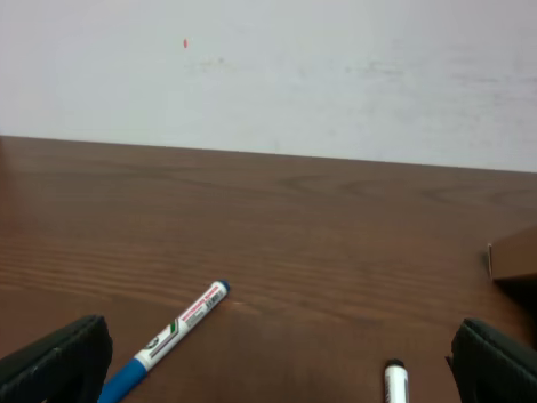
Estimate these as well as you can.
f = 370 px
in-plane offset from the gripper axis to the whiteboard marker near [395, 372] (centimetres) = 8.3 to the right, 14.7 down
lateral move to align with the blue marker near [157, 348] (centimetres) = 9.0 to the left
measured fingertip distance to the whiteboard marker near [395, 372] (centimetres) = 20.2
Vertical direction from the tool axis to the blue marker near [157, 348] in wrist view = down
